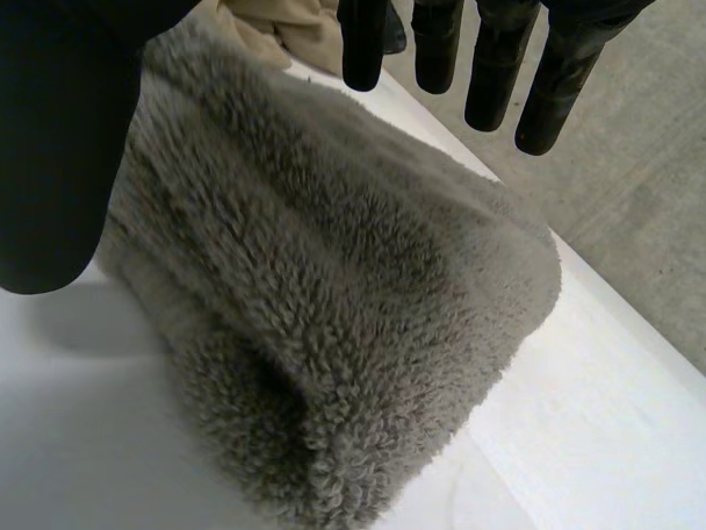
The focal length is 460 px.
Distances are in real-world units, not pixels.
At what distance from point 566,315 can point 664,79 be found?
0.429 metres

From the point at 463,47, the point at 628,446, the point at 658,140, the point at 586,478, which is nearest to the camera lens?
the point at 586,478

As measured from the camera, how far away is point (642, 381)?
366 mm

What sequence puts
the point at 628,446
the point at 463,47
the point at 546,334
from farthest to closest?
the point at 463,47 → the point at 546,334 → the point at 628,446

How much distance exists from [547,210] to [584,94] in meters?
0.171

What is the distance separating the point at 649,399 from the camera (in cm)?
34.3

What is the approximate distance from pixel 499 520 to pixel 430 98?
76.4 cm

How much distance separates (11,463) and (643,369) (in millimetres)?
447

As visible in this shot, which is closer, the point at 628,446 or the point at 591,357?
the point at 628,446

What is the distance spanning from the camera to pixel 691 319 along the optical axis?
1.883 feet

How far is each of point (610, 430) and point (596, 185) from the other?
0.478 m

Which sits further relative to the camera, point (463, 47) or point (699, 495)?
point (463, 47)

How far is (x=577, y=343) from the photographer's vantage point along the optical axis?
1.105 ft

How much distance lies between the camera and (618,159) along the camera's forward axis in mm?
626

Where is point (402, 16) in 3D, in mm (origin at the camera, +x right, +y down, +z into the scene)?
(93, -469, 855)

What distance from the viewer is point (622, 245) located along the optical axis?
62.3cm

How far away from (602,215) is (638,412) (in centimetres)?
40.2

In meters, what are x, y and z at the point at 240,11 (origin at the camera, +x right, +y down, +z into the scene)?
(-0.100, -0.227, 0.400)

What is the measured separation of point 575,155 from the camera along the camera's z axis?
66.2 centimetres

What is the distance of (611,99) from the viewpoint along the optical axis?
24.88 inches

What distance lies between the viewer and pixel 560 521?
175 mm

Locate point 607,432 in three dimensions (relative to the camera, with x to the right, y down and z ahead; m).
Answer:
(0.141, 0.093, 0.255)

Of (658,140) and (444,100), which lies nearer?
(658,140)
